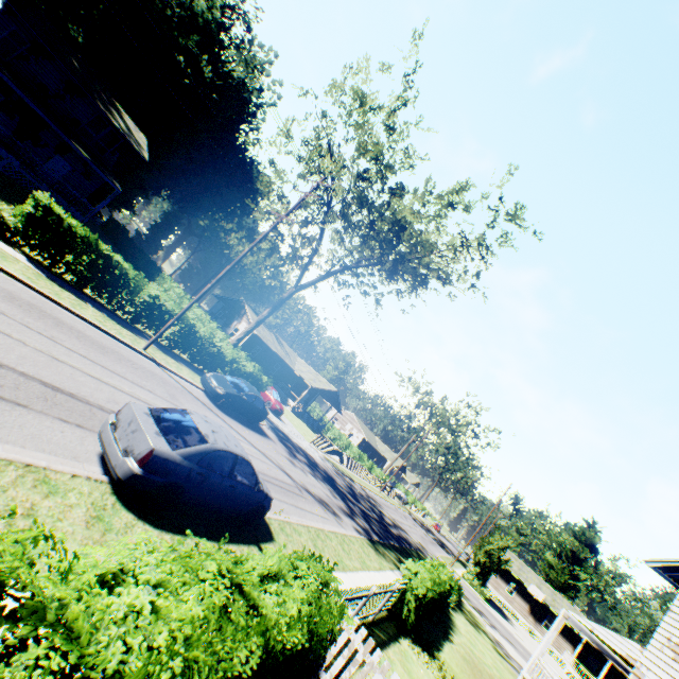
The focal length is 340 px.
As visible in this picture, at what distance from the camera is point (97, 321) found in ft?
43.5

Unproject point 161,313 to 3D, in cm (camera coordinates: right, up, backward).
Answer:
(-941, 138, -1797)

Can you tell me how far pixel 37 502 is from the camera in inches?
184

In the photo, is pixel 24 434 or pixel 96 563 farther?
pixel 24 434

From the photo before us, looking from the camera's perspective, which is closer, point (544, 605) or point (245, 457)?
point (245, 457)

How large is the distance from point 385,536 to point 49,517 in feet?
76.5

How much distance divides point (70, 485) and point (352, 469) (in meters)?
40.9

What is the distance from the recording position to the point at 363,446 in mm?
72375

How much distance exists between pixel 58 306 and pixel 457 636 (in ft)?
73.5

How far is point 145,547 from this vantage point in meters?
2.82

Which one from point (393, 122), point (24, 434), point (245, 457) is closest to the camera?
point (24, 434)

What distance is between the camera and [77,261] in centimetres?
1557

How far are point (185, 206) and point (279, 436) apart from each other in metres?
50.3

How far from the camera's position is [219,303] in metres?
48.4

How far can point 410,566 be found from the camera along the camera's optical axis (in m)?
12.1

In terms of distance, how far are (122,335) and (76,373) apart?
617 centimetres

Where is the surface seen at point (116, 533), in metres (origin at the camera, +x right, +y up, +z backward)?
(-3.48, -3.02, -5.29)

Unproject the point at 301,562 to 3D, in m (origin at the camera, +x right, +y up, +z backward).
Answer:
(-0.56, -3.35, -5.09)

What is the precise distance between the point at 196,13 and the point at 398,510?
70.5 m

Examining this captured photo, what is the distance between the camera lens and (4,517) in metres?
2.16

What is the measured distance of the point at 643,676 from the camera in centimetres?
1144

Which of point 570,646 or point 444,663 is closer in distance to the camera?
point 444,663

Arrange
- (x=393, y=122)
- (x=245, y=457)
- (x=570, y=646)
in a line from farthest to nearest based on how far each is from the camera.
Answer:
(x=570, y=646)
(x=393, y=122)
(x=245, y=457)
